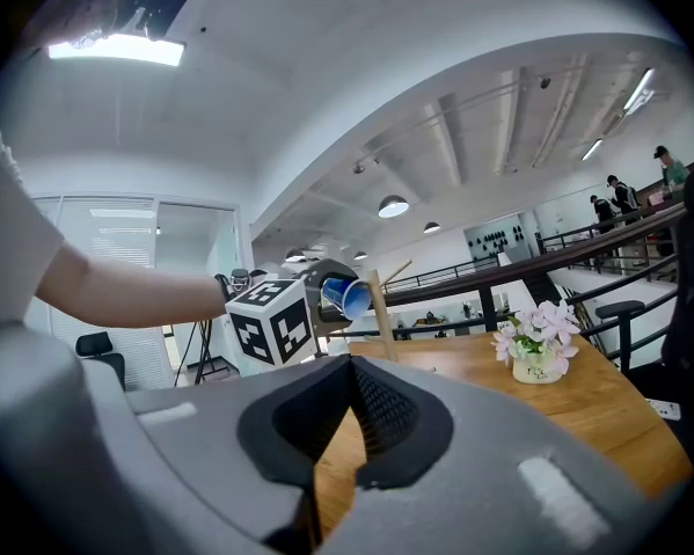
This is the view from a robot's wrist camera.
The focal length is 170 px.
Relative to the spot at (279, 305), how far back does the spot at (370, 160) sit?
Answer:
Relative to the spot at (279, 305), the spot at (370, 160) is further back by 2.77 m.
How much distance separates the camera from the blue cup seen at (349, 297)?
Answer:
From the viewpoint of this photo, the blue cup seen at (349, 297) is 0.29 m away.
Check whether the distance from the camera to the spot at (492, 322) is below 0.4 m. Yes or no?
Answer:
no
